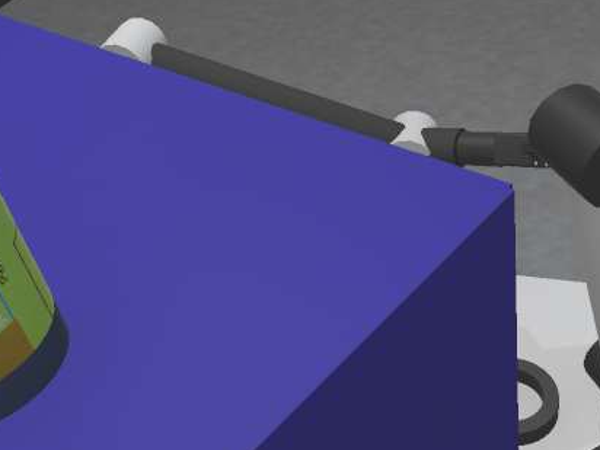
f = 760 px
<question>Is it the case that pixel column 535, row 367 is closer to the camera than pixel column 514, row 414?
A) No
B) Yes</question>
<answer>A</answer>
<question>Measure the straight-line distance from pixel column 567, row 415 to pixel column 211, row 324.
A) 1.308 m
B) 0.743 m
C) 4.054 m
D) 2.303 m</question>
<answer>B</answer>
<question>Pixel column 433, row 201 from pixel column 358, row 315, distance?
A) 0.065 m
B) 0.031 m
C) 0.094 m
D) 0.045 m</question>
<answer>A</answer>
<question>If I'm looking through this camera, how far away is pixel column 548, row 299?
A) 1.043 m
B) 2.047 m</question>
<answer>A</answer>
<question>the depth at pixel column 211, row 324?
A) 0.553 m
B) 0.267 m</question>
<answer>B</answer>
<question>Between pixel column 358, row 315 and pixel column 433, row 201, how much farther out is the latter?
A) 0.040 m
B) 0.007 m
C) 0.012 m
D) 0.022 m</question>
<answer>A</answer>
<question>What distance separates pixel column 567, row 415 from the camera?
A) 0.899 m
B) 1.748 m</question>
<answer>A</answer>
